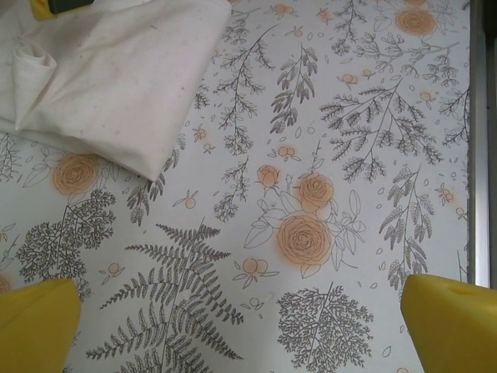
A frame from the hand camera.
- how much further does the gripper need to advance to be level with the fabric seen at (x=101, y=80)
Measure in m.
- approx. 0.20 m
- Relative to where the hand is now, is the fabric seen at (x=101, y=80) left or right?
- left
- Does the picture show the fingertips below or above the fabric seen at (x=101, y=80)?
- below
